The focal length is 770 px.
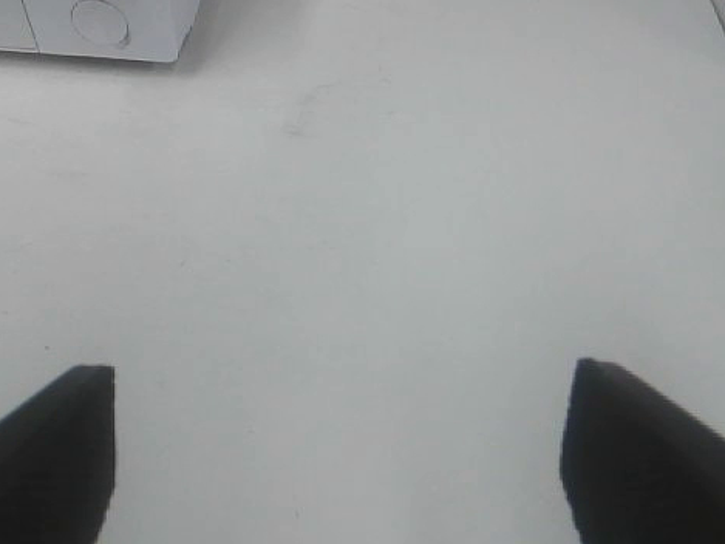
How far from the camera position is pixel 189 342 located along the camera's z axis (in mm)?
403

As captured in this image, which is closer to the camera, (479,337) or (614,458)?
(614,458)

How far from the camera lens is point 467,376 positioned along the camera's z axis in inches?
15.75

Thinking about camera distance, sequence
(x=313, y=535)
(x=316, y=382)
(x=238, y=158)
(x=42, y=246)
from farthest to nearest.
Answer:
(x=238, y=158)
(x=42, y=246)
(x=316, y=382)
(x=313, y=535)

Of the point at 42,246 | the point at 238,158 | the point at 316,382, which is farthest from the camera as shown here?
the point at 238,158

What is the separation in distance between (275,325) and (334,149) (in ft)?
0.445

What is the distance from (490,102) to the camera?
525mm

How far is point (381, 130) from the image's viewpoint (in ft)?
1.650

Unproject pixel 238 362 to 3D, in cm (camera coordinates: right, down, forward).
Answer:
(-6.3, 4.6, 39.8)

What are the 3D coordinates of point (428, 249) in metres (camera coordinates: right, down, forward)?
(0.038, -0.013, 0.446)

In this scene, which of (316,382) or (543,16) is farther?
(543,16)

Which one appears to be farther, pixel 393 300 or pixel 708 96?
pixel 708 96

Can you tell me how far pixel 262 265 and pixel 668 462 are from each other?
35.5 cm

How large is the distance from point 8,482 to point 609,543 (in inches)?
3.04

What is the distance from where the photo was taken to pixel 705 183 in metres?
0.491

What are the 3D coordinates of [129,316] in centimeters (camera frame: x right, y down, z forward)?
(-12.4, 2.3, 41.0)

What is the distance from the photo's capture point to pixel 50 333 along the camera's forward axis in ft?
1.320

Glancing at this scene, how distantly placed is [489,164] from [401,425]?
189 millimetres

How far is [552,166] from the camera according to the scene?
492mm

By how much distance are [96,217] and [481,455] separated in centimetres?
25.3

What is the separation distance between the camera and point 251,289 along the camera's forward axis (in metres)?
0.424

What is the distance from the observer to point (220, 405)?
384 millimetres

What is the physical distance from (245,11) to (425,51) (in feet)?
0.462
